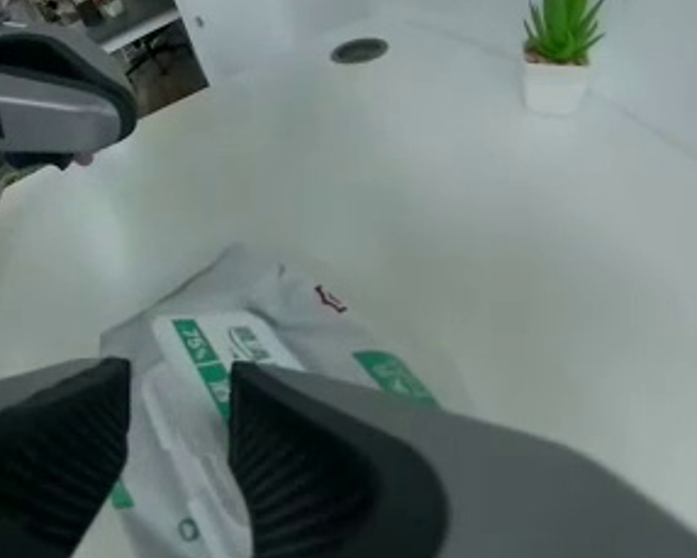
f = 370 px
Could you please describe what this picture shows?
A gripper with black tips is positioned over a white and green soft package on a white table, with a small potted green plant further back.
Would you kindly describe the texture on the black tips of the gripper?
The black tips have a ribbed texture with rows of ridges.
Range to the point at [471, 447]? (Unit: centimeters)
7.1
distance the pack at [298, 322] and the point at [8, 364]
(Unit: centimeters)
22.9
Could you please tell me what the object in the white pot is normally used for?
Decorating a room or desk
camera to the pack at [298, 322] distance pls
(Unit: centimeters)
17.7
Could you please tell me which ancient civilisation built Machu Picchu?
The Inca civilisation
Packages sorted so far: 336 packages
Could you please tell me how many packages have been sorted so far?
So far, 336 packages have been sorted.
Can you tell if the point at [281, 515] is more than 5 cm away from the camera?
yes
